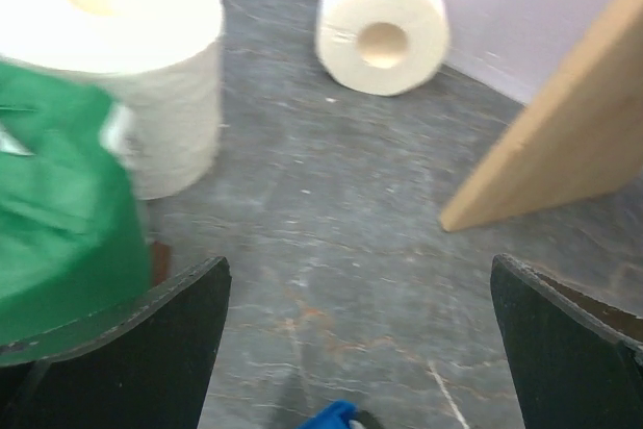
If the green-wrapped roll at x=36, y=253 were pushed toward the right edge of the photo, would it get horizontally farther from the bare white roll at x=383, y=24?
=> no
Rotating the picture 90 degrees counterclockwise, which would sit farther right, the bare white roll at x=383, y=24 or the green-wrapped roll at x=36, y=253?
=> the green-wrapped roll
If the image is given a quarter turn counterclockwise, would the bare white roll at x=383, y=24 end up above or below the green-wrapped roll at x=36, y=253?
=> above
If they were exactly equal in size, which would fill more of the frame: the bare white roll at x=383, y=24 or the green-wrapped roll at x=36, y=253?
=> the green-wrapped roll
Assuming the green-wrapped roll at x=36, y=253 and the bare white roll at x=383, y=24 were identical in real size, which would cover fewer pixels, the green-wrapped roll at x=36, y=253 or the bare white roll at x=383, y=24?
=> the bare white roll
